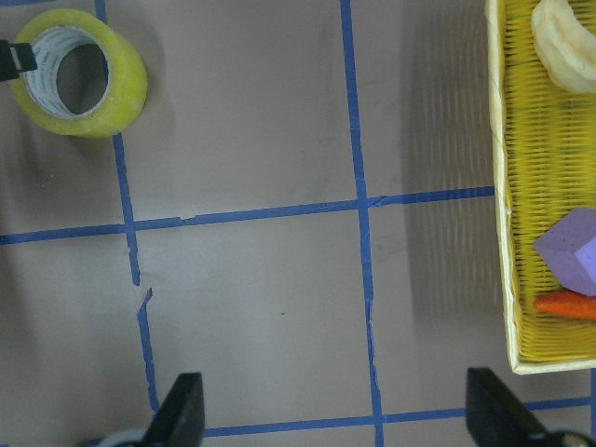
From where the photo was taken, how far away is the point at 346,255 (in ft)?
1.478

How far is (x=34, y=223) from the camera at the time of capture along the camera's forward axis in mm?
455

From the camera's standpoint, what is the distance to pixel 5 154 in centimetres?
44.8

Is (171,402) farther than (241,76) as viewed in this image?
No

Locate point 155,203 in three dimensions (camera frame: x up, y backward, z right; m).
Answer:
(0.022, -0.448, -0.150)

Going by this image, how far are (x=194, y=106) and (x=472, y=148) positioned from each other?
28.3 centimetres

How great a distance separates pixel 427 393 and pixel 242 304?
0.222 m

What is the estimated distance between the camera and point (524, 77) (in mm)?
419

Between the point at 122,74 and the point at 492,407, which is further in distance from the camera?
the point at 122,74

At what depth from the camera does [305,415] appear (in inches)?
18.65

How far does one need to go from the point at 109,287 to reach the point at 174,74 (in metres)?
0.232

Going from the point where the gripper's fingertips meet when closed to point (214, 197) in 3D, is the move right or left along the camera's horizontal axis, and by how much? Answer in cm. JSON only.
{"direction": "left", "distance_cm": 9.9}

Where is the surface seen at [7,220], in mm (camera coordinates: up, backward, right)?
(5, -455, -308)

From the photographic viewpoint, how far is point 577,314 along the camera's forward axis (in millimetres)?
420

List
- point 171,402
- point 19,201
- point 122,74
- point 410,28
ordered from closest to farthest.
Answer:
point 171,402, point 122,74, point 410,28, point 19,201

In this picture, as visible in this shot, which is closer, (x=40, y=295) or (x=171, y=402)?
(x=171, y=402)

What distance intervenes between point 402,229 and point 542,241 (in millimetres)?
133

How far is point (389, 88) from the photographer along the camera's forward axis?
16.87 inches

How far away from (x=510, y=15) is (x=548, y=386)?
384 millimetres

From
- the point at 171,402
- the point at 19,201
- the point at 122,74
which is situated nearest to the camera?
the point at 171,402

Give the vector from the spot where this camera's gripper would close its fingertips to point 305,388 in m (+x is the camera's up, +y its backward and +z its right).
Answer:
(-0.120, -0.309, -0.005)

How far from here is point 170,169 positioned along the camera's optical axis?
444mm

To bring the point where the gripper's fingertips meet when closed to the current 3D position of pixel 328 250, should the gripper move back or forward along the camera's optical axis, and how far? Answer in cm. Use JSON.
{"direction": "forward", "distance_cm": 29.0}

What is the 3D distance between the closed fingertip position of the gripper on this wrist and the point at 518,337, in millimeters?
290

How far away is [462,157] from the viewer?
17.15 inches

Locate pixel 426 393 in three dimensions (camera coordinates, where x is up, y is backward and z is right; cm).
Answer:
(-18.2, -46.7, 13.8)

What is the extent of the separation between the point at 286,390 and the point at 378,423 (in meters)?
0.107
